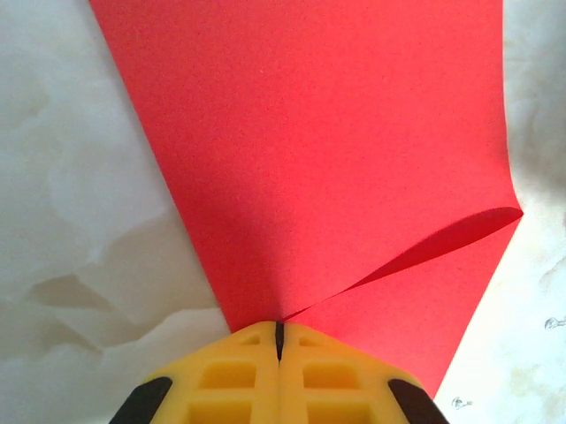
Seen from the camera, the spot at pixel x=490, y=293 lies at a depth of 124 millimeters.
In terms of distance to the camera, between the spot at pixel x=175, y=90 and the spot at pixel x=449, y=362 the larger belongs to the spot at pixel x=449, y=362.
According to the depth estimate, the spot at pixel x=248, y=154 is 80 millimeters from the camera.
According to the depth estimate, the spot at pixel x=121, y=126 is 69 millimeters from the camera.
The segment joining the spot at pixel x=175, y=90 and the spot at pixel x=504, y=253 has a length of 120 millimeters.
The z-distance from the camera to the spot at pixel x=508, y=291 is 128 millimeters.
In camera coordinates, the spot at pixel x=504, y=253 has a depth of 122 millimeters.
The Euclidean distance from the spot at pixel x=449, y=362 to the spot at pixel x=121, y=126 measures 131 millimeters.
